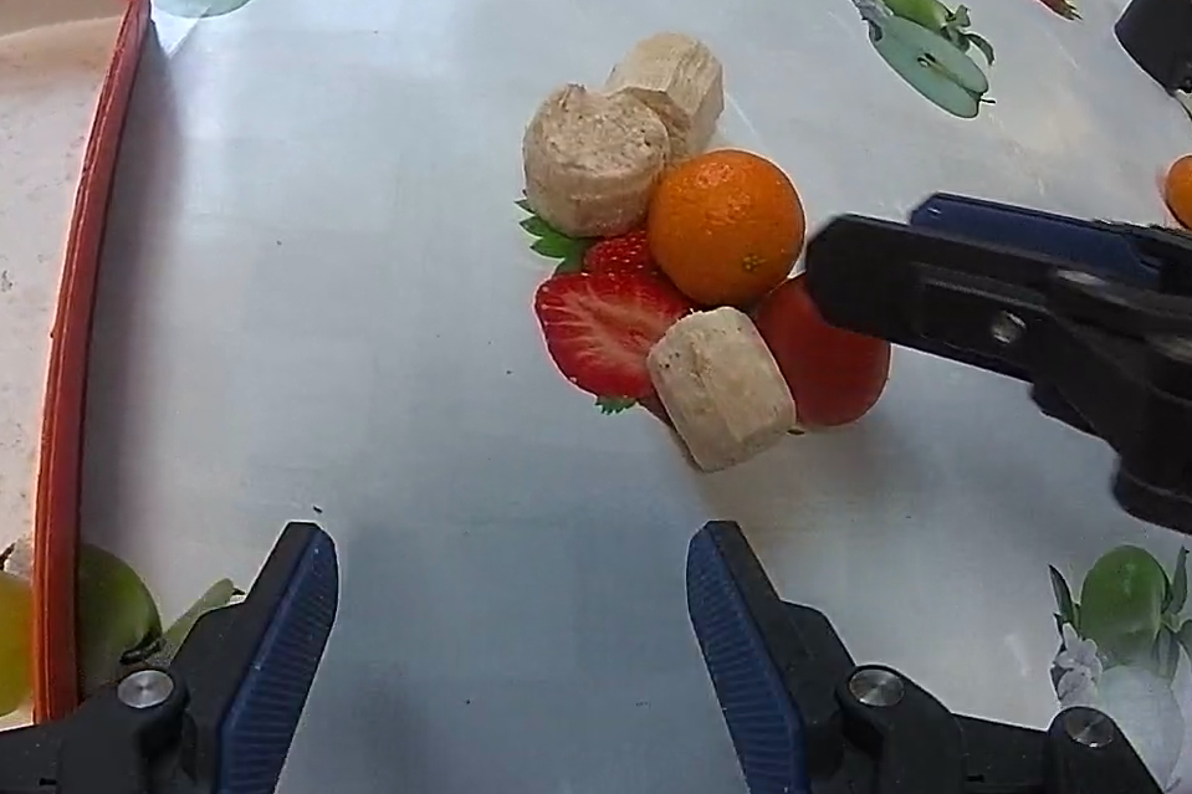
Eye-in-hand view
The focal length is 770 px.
If the tomato at (834,369) were moved halfway toward the pale cylindrical banana chunk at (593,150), would it then be left of the pale cylindrical banana chunk in the camera's view? Return JSON.
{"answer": "no"}

If someone behind the camera can't find the tomato at (834,369), should I say check to the right or left of the pale cylindrical banana chunk? Return JSON.
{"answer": "right"}

